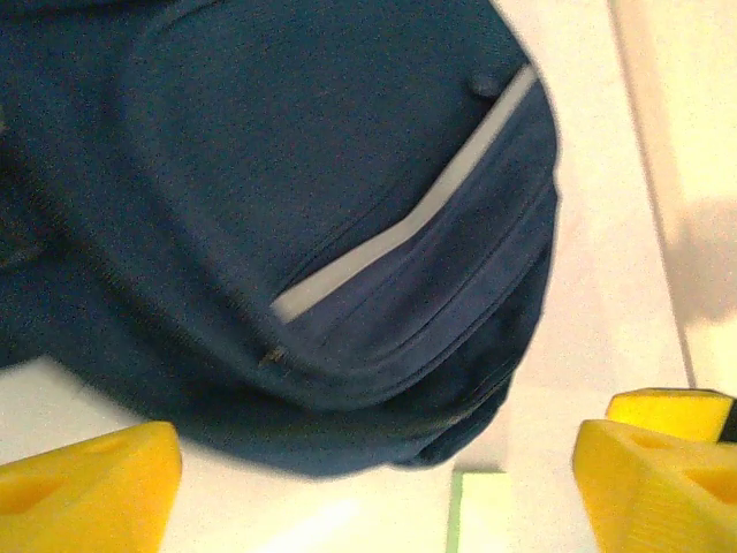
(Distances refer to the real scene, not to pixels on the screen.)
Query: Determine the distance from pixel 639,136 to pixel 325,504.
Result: ~58 centimetres
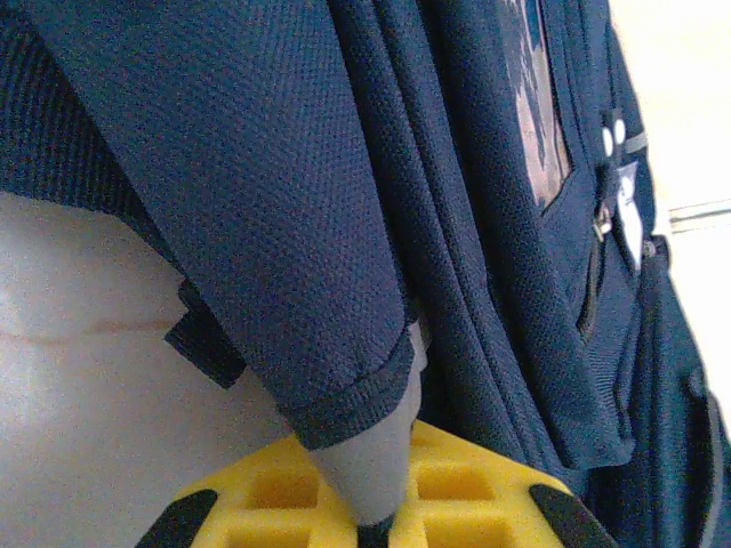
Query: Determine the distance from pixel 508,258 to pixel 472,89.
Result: ~4 centimetres
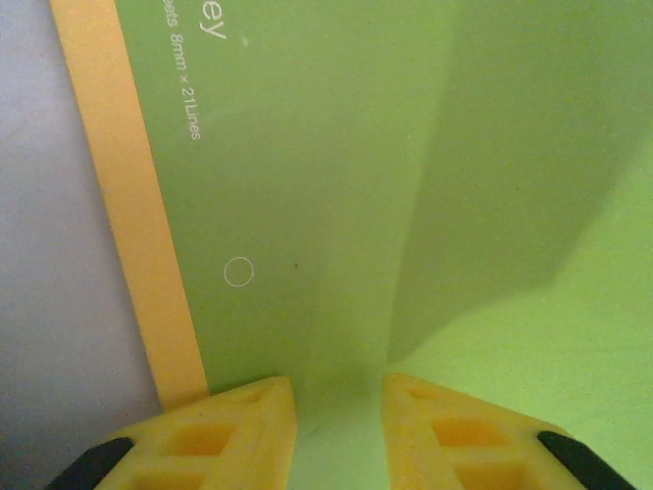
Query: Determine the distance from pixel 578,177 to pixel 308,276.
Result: ~8 centimetres
